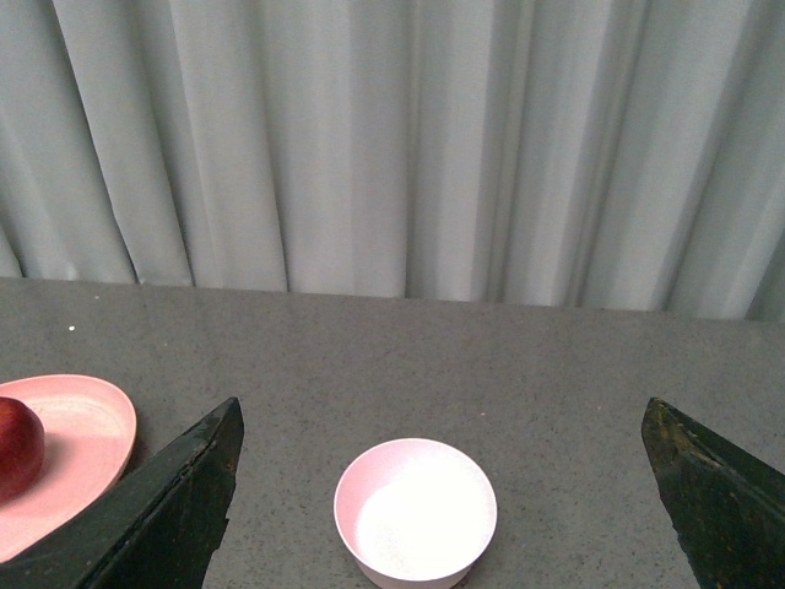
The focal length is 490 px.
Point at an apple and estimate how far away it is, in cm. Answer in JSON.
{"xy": [19, 446], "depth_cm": 40.4}
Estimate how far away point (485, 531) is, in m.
0.363
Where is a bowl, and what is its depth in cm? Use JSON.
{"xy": [415, 512], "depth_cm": 41.1}
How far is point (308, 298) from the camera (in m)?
0.712
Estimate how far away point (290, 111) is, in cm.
60.2
